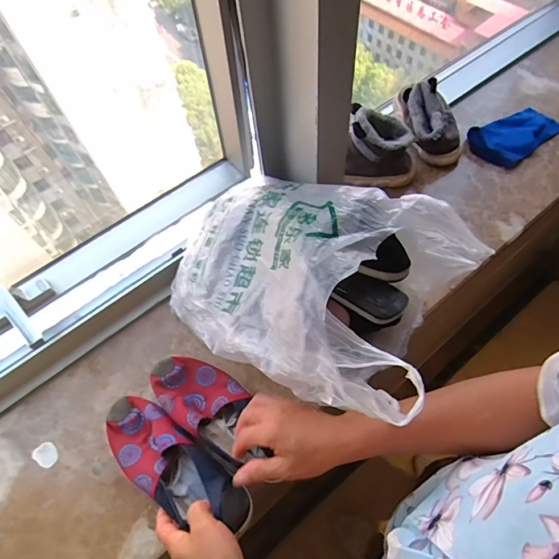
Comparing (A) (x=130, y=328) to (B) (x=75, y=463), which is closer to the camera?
(B) (x=75, y=463)

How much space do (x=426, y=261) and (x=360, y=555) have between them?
49.30 inches

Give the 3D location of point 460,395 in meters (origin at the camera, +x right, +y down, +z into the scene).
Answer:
(0.191, 0.122, 0.411)

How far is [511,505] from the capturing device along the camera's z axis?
25.8 cm

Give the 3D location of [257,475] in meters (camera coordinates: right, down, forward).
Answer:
(-0.024, 0.214, 0.428)

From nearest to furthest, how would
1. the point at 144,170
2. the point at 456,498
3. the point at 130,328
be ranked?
the point at 456,498
the point at 130,328
the point at 144,170

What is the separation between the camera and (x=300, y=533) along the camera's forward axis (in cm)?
139.0

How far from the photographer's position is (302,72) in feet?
1.62

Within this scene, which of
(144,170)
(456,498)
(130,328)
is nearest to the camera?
(456,498)

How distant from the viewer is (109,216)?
756 mm

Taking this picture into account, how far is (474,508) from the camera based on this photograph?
29.8 cm

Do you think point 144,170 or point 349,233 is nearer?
point 349,233

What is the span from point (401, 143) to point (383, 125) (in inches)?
2.30

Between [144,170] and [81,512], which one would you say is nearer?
[81,512]

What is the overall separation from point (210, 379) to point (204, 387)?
14mm

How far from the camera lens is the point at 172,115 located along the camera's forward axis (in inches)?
29.83

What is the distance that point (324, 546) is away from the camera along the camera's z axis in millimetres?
1375

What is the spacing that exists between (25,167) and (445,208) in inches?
26.23

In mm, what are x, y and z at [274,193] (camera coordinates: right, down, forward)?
(-6, -115, 536)

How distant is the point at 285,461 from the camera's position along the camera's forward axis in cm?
41.9

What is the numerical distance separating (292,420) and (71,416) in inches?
14.37

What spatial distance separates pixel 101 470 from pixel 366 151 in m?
0.67

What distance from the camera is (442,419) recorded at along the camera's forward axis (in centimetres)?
40.1
